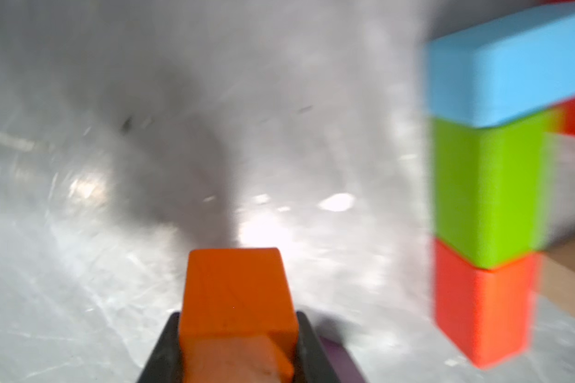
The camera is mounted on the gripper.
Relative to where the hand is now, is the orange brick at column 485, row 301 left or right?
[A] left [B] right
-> B
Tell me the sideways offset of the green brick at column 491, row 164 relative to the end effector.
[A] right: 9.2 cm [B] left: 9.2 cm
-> A
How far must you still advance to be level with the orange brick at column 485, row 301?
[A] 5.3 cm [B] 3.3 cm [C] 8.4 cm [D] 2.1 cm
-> B
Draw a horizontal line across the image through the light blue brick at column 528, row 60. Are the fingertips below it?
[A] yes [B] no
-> A
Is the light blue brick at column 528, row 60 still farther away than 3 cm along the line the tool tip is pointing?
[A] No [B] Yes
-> B
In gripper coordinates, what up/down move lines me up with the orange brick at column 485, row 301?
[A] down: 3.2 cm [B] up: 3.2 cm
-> A
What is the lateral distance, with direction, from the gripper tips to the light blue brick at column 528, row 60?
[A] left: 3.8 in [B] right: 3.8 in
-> B
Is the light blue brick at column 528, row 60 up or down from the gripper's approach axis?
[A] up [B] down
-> A
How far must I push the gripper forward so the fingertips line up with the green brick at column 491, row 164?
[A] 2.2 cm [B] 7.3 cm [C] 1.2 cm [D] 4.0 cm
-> D
